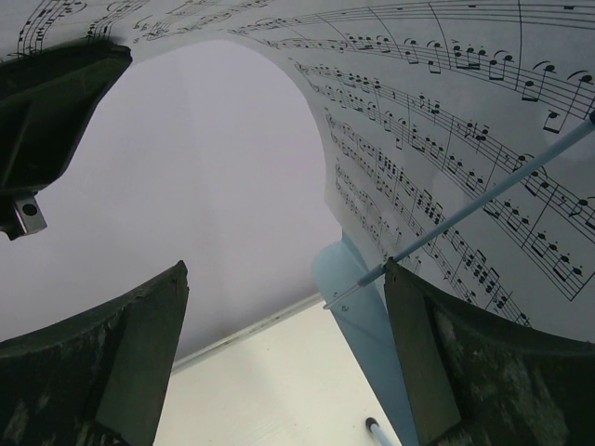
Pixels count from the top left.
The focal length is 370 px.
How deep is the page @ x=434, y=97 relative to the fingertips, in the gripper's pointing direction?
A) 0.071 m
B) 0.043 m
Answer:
B
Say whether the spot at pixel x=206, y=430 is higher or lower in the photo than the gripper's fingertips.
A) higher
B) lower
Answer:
B
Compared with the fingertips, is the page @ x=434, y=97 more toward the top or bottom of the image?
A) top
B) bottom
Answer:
A
